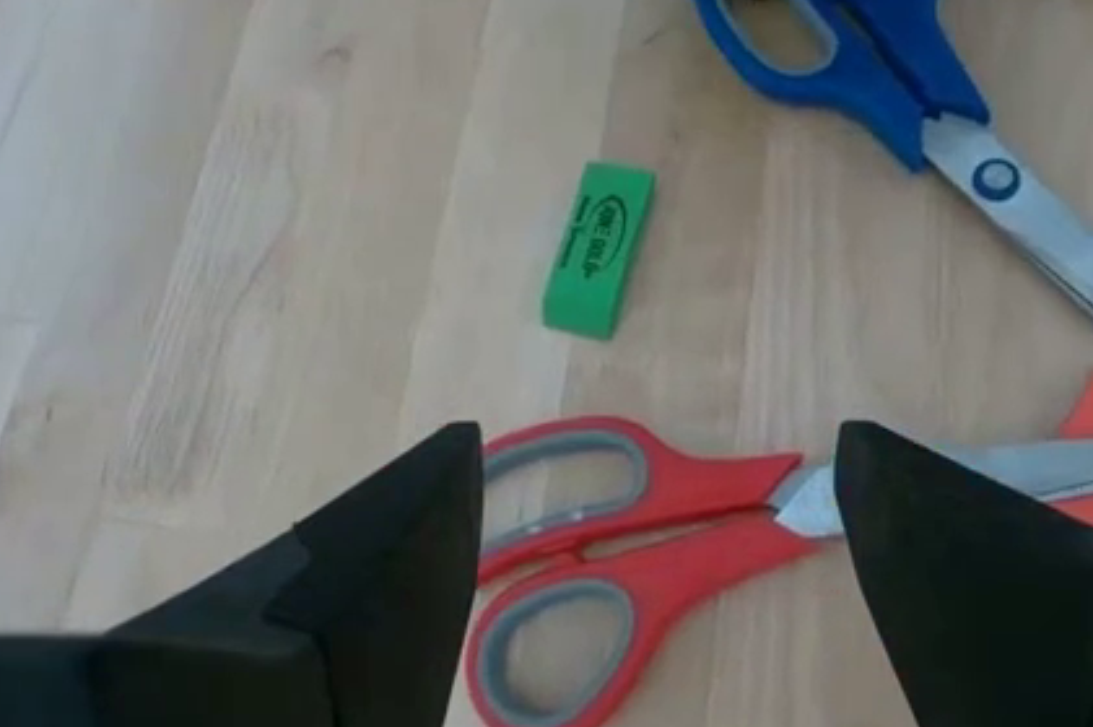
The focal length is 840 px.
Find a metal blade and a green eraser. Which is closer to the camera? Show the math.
Metal blade: at (1063, 247), depth: about 20.0 cm
Green eraser: at (614, 196), depth: about 23.4 cm
Comparison: 20.0 < 23.4
Closer: metal blade
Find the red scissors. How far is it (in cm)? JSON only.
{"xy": [769, 494], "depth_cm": 19.9}
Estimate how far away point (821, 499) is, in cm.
19.5
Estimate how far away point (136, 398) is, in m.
0.261
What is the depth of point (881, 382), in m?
0.207
